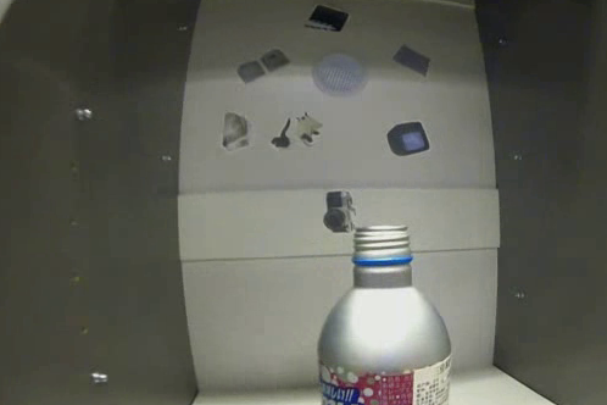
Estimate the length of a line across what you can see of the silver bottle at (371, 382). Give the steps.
Actual size ~ 5.8 cm
Opposite edges: (318, 382), (449, 382)
Size in the image = 449 - 318 = 131 px
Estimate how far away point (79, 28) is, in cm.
13.9
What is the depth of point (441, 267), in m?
0.435
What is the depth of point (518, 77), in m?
0.365
